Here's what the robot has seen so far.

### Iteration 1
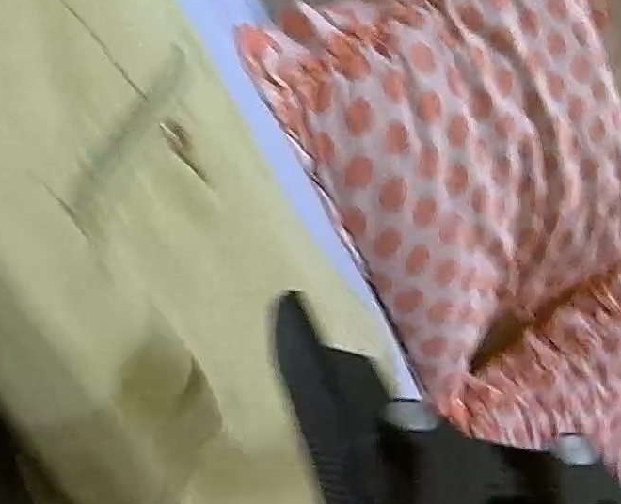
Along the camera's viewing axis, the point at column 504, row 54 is 54 centimetres out.
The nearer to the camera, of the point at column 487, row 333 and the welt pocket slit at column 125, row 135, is the welt pocket slit at column 125, row 135.
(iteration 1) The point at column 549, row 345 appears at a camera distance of 76 centimetres.
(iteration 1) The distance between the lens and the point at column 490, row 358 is 79 centimetres.

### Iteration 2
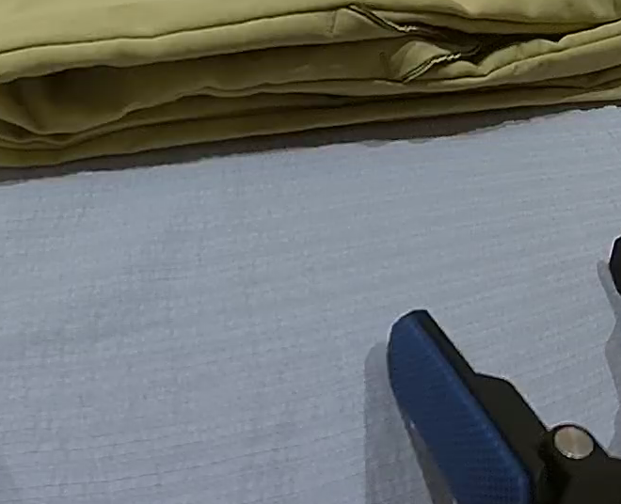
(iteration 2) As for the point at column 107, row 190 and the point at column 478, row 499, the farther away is the point at column 107, row 190.
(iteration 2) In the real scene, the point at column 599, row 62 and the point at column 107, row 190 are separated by 18 centimetres, point to point.
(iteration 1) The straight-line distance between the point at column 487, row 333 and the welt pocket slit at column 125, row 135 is 73 centimetres.
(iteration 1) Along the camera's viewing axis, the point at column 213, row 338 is 15 centimetres out.
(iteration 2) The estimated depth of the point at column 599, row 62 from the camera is 19 centimetres.
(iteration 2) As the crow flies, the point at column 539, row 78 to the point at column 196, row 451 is 16 centimetres.
